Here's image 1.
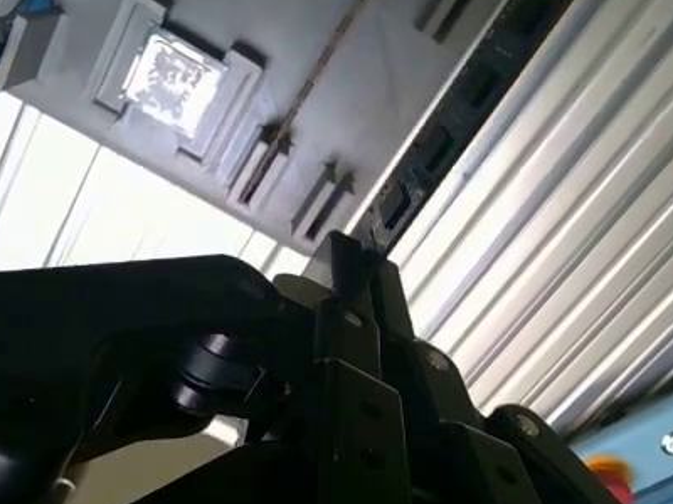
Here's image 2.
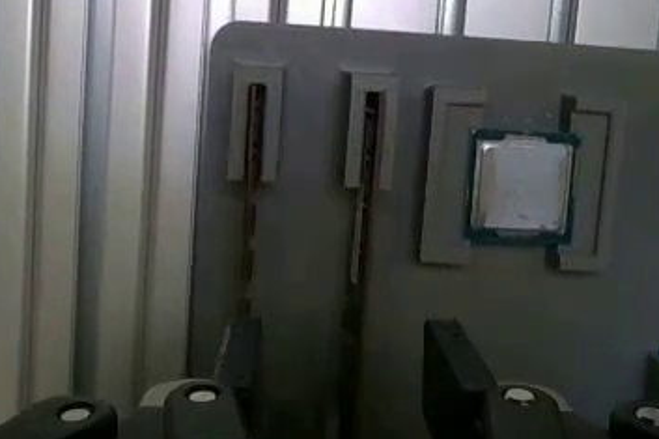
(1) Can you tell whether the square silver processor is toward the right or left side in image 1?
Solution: left
